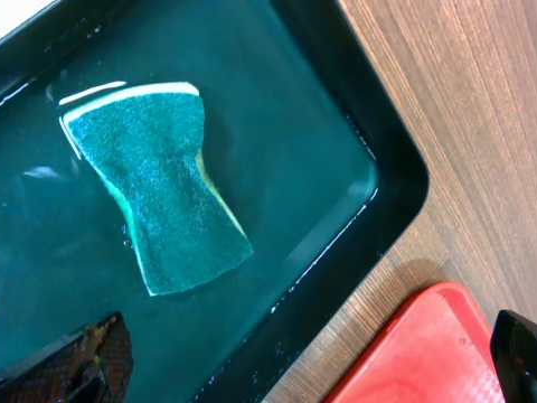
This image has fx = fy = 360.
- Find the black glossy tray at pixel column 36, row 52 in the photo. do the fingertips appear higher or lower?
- lower
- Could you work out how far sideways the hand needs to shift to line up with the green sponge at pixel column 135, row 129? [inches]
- 2.8 in to the left
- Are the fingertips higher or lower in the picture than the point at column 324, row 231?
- lower
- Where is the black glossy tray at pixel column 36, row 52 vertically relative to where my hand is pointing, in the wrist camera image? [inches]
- 2.5 in up
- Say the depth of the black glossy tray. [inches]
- 5.3 in
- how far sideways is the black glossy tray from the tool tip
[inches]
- 4.0 in to the left
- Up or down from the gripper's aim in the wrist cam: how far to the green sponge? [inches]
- 1.4 in up
